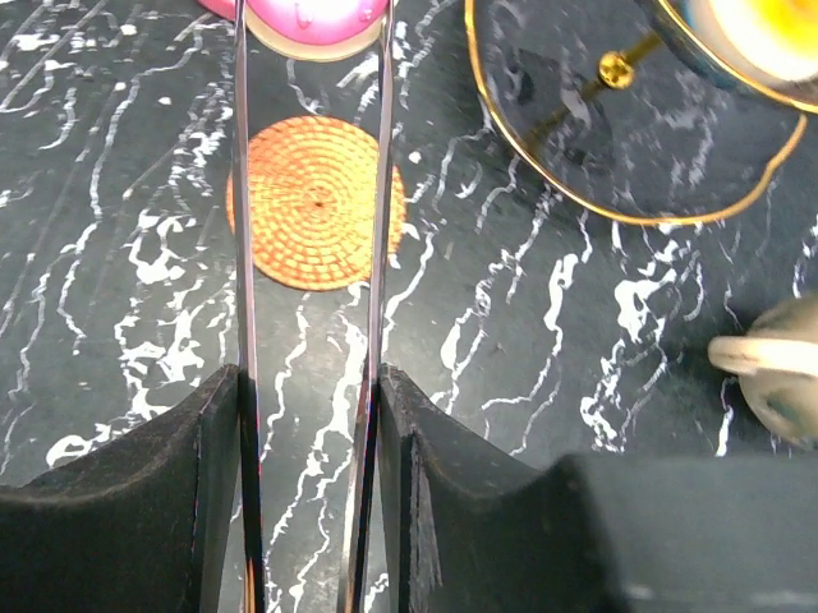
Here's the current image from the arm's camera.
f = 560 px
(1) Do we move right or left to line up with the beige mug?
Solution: The beige mug? right.
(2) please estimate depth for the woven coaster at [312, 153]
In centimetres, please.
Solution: 33.3 centimetres or so.
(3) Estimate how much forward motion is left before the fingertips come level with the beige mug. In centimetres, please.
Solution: Around 8.2 centimetres to go.
